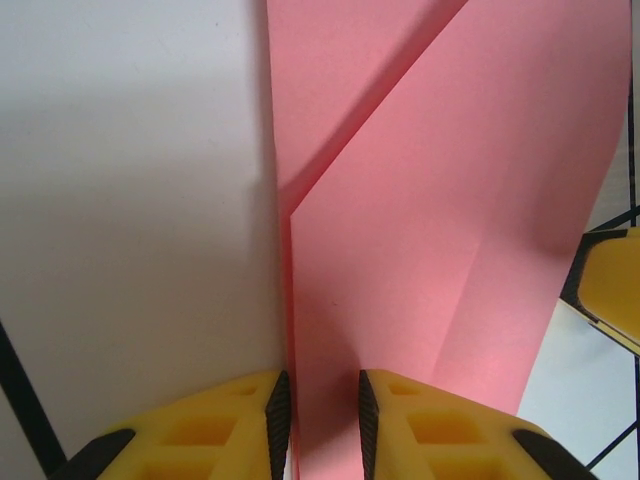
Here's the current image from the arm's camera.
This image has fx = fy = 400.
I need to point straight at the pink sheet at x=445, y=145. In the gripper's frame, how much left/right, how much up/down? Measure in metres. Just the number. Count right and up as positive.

0.032, 0.049

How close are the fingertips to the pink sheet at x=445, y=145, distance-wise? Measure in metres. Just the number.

0.068

